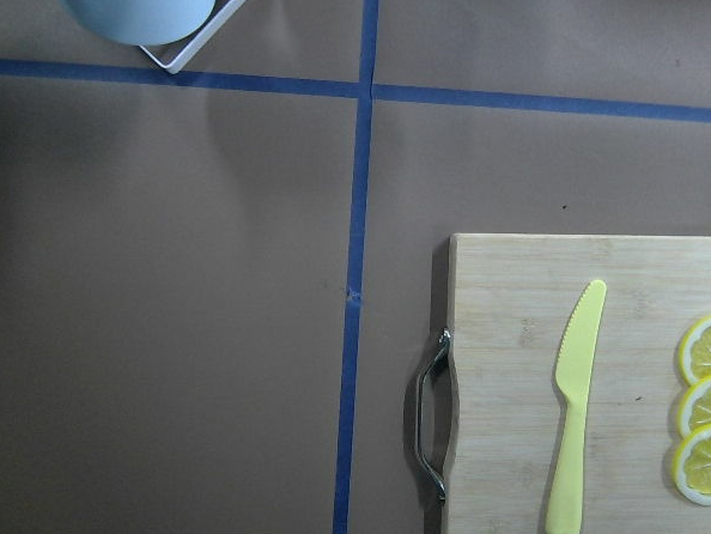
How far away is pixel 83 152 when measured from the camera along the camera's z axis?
340mm

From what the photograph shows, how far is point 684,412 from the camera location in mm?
350

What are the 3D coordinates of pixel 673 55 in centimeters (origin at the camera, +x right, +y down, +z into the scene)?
(20.5, -13.7, 35.6)

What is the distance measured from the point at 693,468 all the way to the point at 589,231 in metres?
0.164

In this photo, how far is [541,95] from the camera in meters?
0.354

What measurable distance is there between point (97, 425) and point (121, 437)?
1.6cm

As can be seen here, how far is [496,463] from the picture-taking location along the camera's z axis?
0.350 meters

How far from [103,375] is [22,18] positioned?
222mm

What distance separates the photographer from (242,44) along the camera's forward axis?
0.343m

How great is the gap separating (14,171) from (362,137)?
0.696 feet

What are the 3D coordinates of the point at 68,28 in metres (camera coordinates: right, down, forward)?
(-0.173, -0.145, 0.336)

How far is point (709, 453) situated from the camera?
35.1 centimetres

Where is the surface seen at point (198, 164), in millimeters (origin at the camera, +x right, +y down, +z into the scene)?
(-97, -63, 345)

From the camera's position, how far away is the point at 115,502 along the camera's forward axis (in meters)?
0.351

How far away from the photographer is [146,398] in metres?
0.349

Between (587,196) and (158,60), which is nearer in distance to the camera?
(158,60)

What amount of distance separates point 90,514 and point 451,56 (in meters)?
0.366

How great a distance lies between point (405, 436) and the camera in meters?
0.361

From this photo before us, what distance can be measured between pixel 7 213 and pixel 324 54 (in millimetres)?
217
